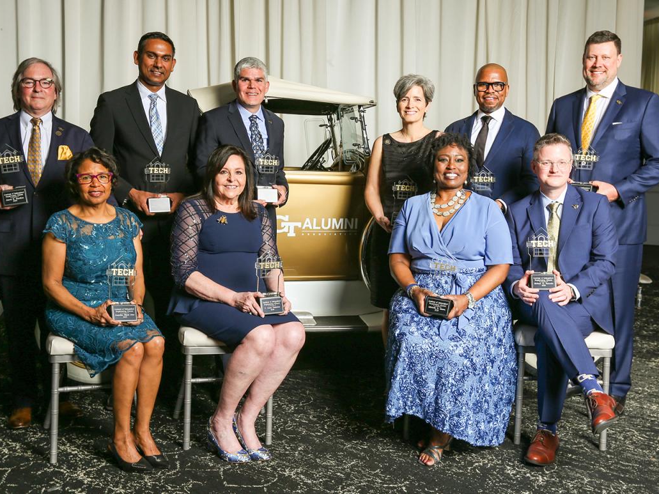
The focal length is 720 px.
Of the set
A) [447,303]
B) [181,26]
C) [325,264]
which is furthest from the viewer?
[181,26]

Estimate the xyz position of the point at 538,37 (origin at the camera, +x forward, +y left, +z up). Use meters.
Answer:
(7.16, -2.07, 2.08)

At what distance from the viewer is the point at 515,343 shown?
116 inches

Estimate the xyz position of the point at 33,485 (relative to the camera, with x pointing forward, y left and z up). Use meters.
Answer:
(2.48, 1.03, -0.83)

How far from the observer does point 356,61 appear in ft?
21.5

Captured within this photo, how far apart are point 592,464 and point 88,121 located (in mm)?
4576

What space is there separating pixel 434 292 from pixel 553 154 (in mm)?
765

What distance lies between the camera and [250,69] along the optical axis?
3.36 metres

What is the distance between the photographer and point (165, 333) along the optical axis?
3479 mm

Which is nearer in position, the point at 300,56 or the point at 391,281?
the point at 391,281

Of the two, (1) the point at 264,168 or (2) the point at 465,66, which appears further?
(2) the point at 465,66

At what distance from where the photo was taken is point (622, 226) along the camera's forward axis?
3297mm

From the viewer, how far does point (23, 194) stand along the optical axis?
2803mm

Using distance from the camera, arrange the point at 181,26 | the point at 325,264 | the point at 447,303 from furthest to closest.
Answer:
the point at 181,26 → the point at 325,264 → the point at 447,303

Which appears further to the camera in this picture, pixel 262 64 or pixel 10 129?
pixel 262 64

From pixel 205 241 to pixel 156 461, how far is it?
86 cm

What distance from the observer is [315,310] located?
407 centimetres

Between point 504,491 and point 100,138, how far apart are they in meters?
2.28

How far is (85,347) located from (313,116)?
7.82 feet

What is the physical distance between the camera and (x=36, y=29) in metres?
5.53

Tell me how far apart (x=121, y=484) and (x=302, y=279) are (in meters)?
1.74

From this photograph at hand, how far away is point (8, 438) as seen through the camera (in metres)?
2.89

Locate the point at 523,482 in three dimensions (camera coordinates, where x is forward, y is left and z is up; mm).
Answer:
(2624, -706, -855)
